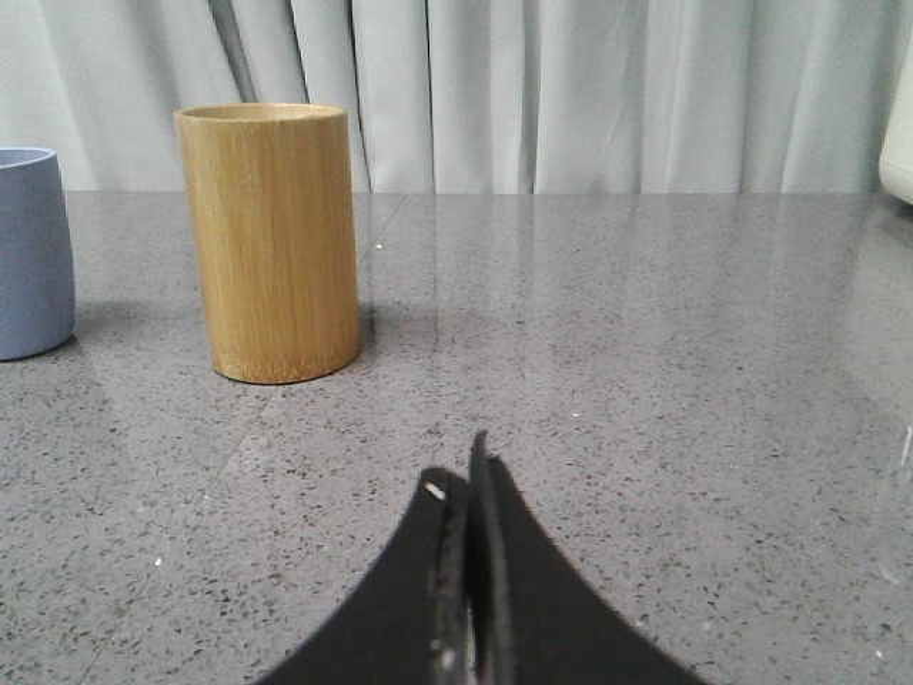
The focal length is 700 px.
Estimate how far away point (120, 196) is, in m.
0.769
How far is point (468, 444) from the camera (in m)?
0.305
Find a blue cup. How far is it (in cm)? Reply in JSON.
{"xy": [36, 250], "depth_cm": 37.3}
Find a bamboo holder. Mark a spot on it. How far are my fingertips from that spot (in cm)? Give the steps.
Where the fingertips would meet: pixel (470, 518), depth ≈ 11.7 cm
Bamboo holder: pixel (264, 164), depth ≈ 31.6 cm
Forward = object depth - fingertip depth = 31.6 - 11.7 = 19.9 cm
Right of the fingertips ≈ -8.7 cm
Down from the fingertips ≈ -10.4 cm
Distance = √(forward² + right² + down²) = √(19.9² + (-8.7)² + (-10.4)²) = 24.1 cm
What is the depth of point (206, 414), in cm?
33.2
